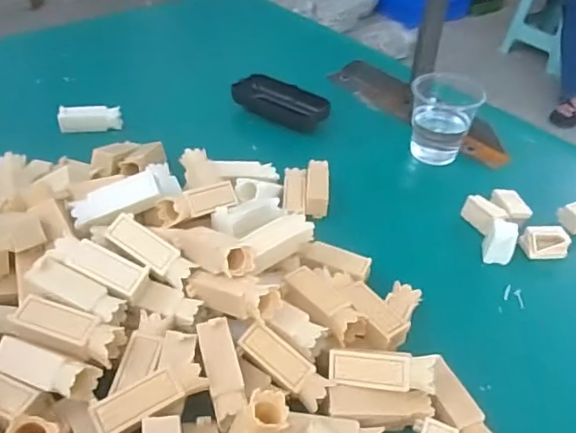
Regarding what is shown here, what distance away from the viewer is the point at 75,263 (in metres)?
0.333

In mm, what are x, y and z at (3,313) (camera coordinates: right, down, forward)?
(-178, 61, 337)

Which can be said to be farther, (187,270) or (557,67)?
(557,67)

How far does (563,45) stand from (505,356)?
218.4 centimetres

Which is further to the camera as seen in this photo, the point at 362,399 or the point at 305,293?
the point at 305,293

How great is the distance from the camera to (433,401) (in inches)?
12.62

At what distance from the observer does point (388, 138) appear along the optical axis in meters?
0.591

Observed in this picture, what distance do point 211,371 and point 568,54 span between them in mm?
2300

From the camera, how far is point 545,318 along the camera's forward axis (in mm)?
400

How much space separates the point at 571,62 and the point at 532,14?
366 millimetres

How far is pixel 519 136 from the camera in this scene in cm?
57.7

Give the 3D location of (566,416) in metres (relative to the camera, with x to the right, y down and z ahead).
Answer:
(0.176, 0.127, 0.342)

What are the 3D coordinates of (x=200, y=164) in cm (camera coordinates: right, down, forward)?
(-7.6, -4.5, 46.4)

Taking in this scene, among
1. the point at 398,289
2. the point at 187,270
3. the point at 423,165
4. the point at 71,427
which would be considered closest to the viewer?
the point at 71,427

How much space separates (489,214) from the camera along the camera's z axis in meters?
0.461

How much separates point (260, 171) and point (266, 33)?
464 mm

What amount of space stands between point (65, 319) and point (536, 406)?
0.298 meters

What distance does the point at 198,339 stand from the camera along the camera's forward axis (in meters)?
0.324

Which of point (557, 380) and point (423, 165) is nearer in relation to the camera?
point (557, 380)

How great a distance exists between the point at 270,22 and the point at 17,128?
2.232 ft

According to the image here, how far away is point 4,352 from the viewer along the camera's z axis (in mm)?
316

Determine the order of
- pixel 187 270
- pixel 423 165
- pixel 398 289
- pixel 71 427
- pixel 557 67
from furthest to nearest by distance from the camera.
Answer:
pixel 557 67
pixel 423 165
pixel 398 289
pixel 187 270
pixel 71 427

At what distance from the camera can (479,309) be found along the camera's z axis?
40.7 cm
